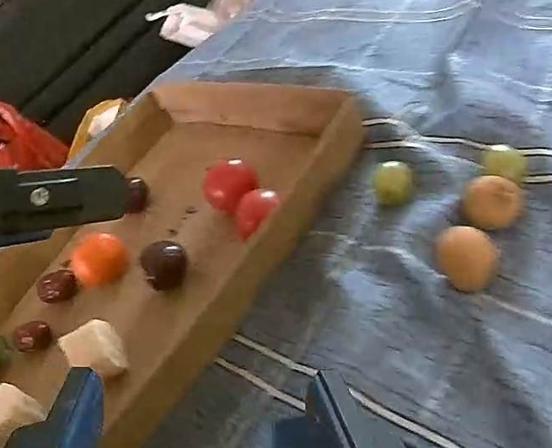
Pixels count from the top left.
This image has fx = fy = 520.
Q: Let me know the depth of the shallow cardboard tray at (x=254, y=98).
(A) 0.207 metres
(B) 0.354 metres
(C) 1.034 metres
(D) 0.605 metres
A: B
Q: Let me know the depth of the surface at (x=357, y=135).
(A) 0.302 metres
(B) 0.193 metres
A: A
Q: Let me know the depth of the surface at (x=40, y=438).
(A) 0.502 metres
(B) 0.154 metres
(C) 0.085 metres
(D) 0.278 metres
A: C
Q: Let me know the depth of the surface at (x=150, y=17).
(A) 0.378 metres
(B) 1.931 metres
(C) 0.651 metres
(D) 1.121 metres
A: D
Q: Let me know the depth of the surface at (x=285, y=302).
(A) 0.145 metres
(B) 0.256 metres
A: B
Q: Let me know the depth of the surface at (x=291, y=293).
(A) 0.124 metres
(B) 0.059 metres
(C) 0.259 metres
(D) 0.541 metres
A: C
